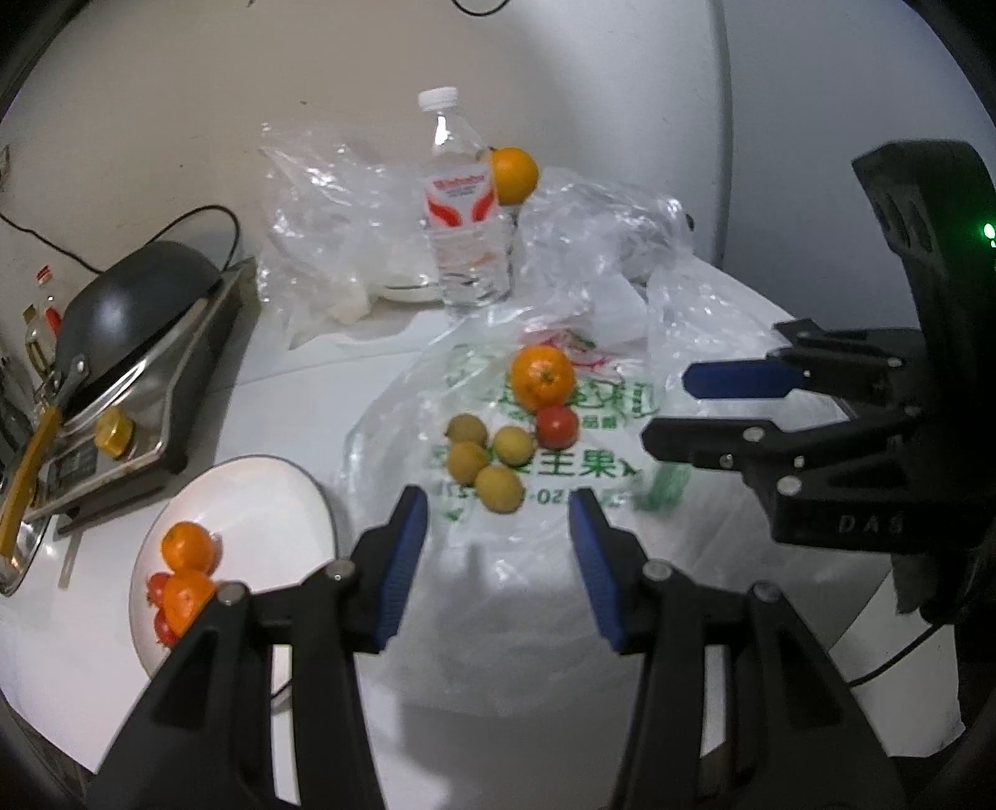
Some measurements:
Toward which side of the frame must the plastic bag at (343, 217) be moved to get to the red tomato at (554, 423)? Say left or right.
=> Right
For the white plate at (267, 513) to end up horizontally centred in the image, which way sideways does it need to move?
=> Right
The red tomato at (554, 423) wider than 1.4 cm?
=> Yes
